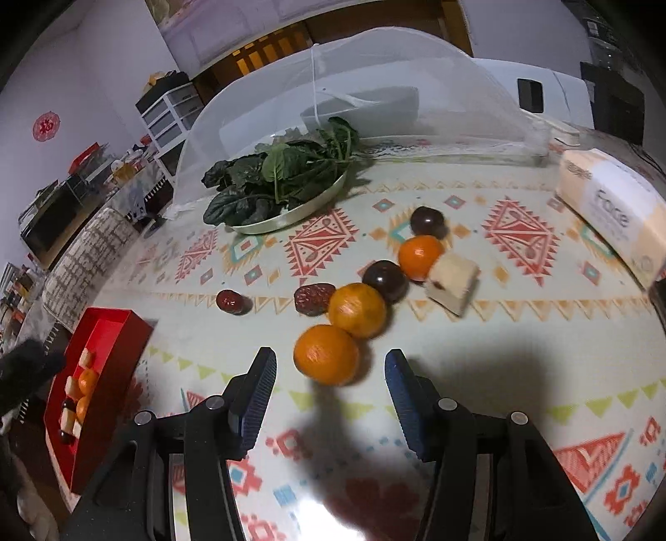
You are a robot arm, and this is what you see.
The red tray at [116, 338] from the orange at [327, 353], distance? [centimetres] 23.0 cm
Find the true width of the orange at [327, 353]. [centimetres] 3.4 cm
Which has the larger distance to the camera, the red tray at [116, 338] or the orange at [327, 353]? The red tray
